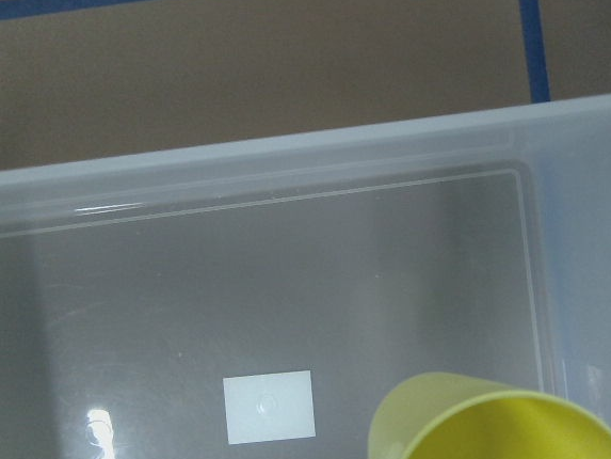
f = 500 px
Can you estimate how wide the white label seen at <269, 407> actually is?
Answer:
approximately 5 centimeters
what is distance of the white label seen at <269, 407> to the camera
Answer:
approximately 26 centimeters
